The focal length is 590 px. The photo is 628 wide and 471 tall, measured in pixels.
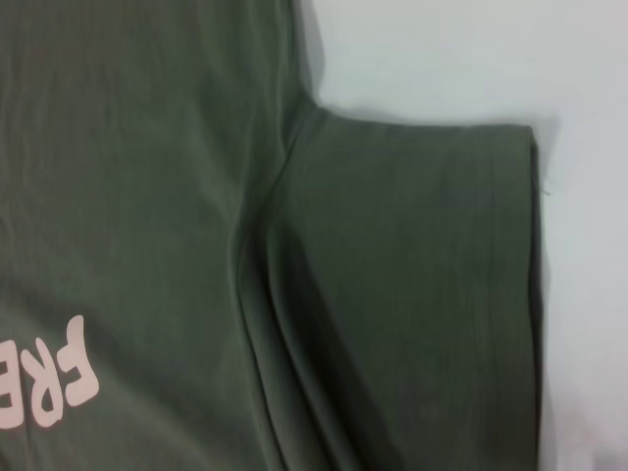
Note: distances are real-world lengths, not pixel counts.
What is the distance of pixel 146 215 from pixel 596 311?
216 millimetres

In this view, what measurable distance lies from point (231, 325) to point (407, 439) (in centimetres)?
9.5

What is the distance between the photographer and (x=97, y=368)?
324 mm

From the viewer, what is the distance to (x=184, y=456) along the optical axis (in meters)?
0.285

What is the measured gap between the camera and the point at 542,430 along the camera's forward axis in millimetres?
202

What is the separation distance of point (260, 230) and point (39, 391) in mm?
190

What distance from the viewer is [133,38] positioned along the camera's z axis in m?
0.323

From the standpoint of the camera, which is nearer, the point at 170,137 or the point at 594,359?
the point at 594,359

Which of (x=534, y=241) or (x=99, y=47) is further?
(x=99, y=47)

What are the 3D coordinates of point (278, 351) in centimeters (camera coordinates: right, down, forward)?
(-1.8, 4.9, 25.6)

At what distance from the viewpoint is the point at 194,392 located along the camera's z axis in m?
0.283

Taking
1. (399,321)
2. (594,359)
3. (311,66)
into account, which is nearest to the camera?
(594,359)

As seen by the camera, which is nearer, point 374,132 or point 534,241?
point 534,241

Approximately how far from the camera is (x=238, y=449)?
0.877ft

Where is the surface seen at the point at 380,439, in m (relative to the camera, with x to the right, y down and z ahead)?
(0.023, 0.077, 0.230)

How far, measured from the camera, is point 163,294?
0.298m

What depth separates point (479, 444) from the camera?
0.211 m

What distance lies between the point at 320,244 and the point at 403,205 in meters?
0.040

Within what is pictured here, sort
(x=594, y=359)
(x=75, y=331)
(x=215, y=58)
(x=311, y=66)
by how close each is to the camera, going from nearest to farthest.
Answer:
(x=594, y=359) → (x=311, y=66) → (x=215, y=58) → (x=75, y=331)

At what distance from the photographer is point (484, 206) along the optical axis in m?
0.213

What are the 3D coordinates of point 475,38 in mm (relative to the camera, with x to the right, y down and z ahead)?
(56, -72, 218)

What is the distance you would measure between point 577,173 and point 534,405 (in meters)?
0.079

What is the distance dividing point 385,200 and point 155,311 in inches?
5.42
